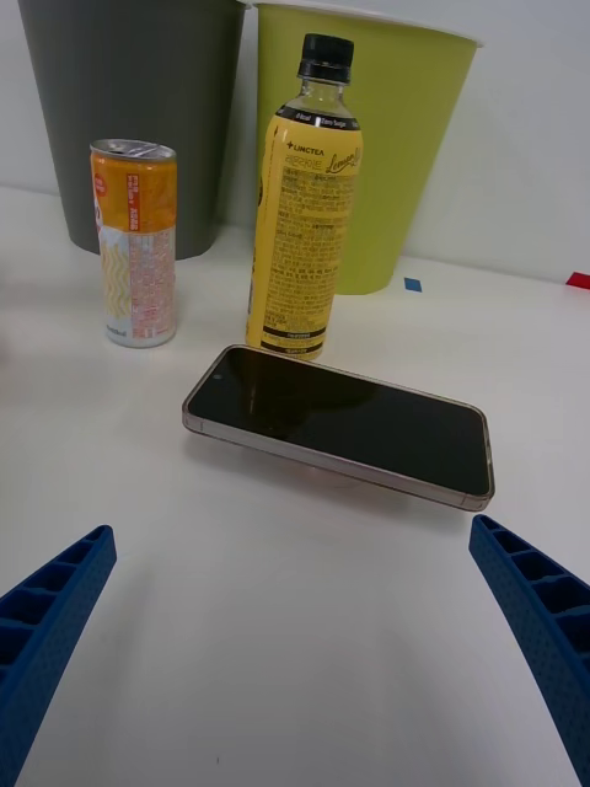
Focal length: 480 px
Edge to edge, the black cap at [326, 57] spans 3 cm.
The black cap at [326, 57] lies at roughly 27 cm from the camera.
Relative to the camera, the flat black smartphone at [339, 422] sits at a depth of 26 cm.
